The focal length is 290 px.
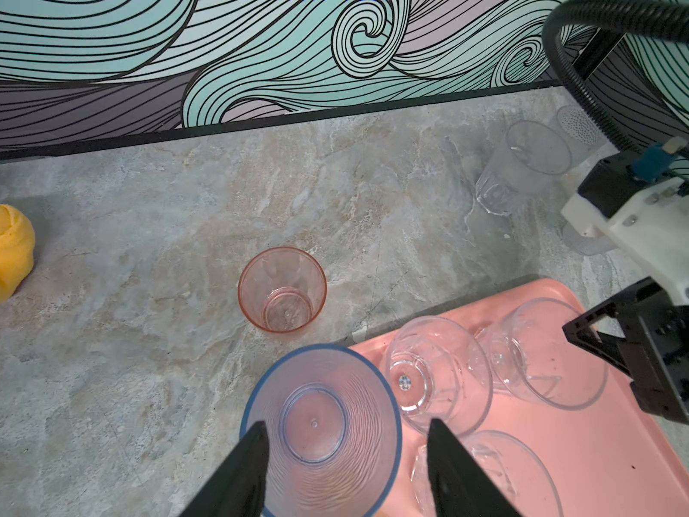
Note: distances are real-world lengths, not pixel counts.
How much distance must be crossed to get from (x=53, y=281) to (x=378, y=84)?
1.639ft

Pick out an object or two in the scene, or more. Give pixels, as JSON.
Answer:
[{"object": "frosted glass", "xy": [576, 125]}, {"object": "pink glass", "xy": [281, 289]}, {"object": "blue-rimmed glass", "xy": [321, 429]}, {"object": "clear glass", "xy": [522, 166]}]

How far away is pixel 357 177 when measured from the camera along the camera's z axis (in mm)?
413

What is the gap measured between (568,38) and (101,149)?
0.801m

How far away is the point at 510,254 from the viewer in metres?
0.387

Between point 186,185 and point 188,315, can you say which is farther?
point 186,185

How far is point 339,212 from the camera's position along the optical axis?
38.4 centimetres

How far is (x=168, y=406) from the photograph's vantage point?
0.877 feet

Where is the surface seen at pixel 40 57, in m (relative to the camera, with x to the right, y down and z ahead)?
(-0.330, -0.204, 0.325)

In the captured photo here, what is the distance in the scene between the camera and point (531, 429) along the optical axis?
0.957 ft

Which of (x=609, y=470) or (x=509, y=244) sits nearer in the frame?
(x=609, y=470)

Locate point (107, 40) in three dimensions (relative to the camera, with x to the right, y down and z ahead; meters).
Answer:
(-0.264, -0.227, 0.333)

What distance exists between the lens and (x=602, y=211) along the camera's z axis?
18.7cm

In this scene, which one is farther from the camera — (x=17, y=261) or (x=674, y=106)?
(x=674, y=106)

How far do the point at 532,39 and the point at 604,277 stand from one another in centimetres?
41.5

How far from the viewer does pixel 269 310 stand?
0.313 m

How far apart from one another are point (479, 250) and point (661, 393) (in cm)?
23.8

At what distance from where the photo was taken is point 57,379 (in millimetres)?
266
